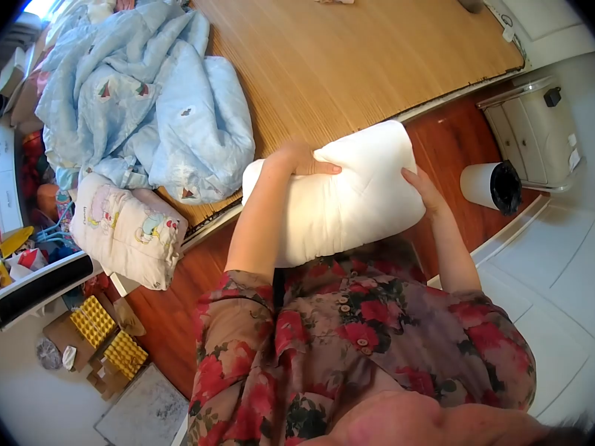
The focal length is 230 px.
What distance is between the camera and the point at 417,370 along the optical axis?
0.572ft

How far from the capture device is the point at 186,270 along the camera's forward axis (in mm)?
1158

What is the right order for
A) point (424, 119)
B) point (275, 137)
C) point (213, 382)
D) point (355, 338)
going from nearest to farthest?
point (213, 382) → point (355, 338) → point (275, 137) → point (424, 119)

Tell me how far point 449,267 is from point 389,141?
0.26 m

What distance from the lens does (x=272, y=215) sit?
339mm

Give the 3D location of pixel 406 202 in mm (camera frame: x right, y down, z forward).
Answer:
(205, -40, 395)

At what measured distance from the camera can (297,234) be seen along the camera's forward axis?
401 millimetres

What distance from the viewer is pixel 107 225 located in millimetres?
460

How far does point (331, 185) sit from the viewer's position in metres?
0.42

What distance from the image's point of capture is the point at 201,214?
633 mm

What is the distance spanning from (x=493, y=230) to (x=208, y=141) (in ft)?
4.88

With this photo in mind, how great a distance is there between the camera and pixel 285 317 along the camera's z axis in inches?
11.44

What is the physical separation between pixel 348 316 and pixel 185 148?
1.519 ft

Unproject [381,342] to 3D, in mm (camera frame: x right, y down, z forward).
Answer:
(95, 134, 220)

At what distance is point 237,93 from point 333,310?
52.8 cm

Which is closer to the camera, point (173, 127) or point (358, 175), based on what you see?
point (358, 175)

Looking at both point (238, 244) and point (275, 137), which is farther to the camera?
point (275, 137)

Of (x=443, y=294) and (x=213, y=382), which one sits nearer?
(x=213, y=382)

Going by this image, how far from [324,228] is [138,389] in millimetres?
1901

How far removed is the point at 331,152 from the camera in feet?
1.37

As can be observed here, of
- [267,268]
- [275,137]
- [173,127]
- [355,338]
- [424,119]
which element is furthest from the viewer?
[424,119]

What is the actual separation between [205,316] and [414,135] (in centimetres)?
110.7

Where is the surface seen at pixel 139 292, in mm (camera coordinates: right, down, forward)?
(-1044, 444, 1194)
